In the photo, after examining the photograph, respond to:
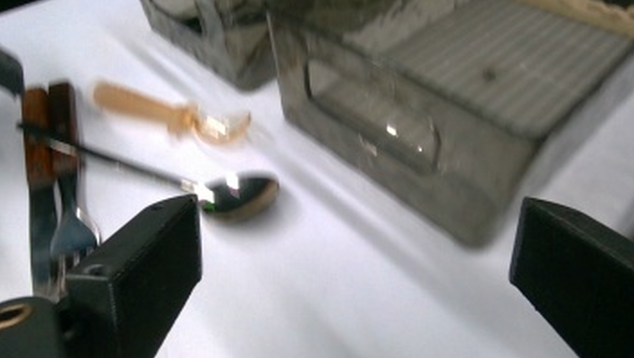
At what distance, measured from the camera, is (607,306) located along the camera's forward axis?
6.9cm

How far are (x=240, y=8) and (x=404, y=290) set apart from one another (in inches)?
7.33

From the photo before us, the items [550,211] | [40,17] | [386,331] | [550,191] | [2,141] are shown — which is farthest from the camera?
[40,17]

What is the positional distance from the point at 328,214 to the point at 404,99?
7.5 cm

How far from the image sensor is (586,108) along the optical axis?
14.8 cm

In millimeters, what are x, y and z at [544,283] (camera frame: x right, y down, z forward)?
(50, 23, 85)

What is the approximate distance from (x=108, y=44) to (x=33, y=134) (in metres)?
0.13

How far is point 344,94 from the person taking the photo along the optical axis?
0.670ft

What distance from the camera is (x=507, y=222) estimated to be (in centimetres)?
18.6

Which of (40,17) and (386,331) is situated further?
(40,17)

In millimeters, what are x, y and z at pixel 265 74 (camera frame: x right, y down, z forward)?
(-37, -75, 281)

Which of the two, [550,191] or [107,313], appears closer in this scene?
[107,313]

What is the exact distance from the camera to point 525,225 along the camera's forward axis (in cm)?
9.2

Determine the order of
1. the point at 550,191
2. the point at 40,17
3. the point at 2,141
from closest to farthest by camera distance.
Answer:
the point at 550,191, the point at 2,141, the point at 40,17

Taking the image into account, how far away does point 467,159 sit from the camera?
0.15 m

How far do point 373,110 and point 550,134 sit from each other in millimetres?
76

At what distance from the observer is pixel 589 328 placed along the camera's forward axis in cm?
7.3

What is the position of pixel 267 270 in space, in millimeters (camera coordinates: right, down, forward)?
(-24, 44, 188)

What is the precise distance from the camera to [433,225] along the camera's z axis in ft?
0.65

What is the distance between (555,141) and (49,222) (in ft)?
0.81

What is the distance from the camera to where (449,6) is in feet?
1.09

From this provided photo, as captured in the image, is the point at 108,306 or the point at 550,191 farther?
the point at 550,191

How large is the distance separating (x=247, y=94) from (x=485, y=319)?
0.677ft
